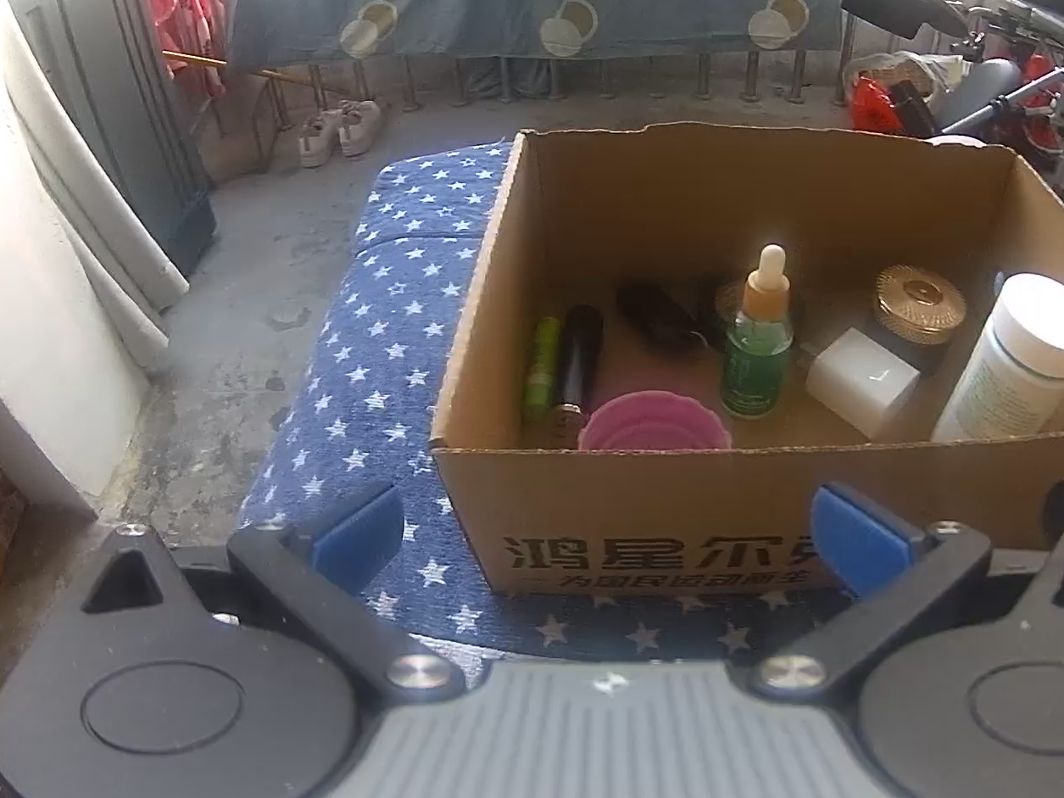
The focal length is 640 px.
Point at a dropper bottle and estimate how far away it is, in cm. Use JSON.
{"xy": [760, 341], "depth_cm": 30.3}
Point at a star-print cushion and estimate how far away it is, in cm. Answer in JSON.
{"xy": [359, 421], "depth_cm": 35.5}
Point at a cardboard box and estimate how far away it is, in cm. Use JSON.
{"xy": [594, 211], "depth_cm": 38.5}
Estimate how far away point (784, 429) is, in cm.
33.2
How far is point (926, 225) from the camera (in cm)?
37.7
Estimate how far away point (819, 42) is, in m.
1.715
